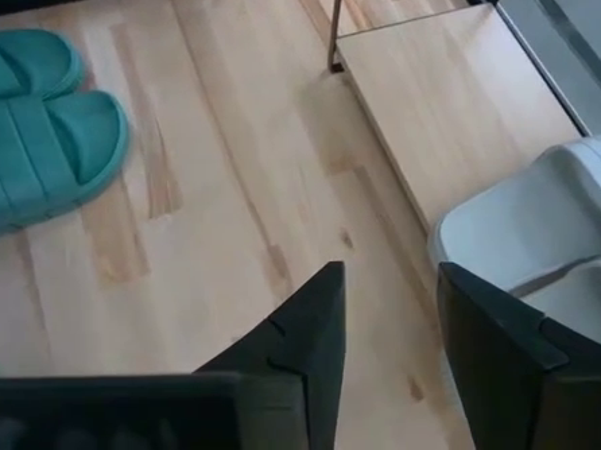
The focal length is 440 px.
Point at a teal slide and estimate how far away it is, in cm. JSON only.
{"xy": [43, 148], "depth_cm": 36.2}
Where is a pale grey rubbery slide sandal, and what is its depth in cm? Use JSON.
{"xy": [565, 213], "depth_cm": 37.8}
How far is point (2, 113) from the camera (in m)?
0.360
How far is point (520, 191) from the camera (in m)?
0.382
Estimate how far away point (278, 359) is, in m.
0.062
